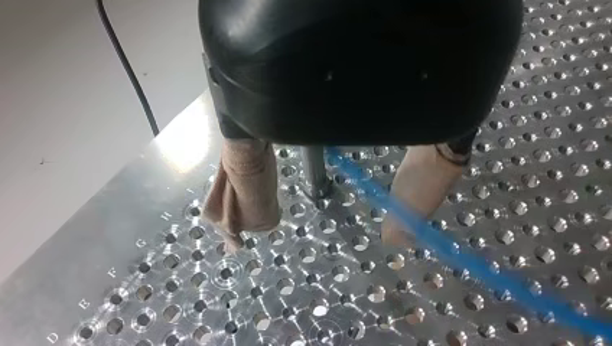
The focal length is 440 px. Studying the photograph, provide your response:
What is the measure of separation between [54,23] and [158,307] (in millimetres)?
1748

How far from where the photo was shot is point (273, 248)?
231mm

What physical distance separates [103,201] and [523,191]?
0.778 feet

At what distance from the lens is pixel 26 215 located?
1.114 m

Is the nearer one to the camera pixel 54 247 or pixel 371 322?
pixel 371 322

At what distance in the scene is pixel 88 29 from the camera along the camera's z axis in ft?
5.084

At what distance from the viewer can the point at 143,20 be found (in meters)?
1.548

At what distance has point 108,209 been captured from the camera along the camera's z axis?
256 mm

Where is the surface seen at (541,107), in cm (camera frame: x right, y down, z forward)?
(14.1, -4.8, 26.9)

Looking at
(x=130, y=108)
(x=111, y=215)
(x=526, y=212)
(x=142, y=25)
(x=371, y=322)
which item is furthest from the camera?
(x=142, y=25)

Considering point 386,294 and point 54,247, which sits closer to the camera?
point 386,294

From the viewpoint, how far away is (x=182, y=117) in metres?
0.294

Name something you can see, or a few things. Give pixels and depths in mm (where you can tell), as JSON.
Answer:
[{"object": "cable", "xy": [462, 253]}, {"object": "thin post", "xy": [316, 173], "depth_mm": 234}]

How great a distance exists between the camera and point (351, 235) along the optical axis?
0.231 meters

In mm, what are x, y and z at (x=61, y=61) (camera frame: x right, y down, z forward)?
(-830, -417, 1463)

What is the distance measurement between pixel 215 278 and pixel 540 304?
15.5 cm

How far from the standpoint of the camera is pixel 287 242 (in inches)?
9.12

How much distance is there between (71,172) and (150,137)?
22.4 cm
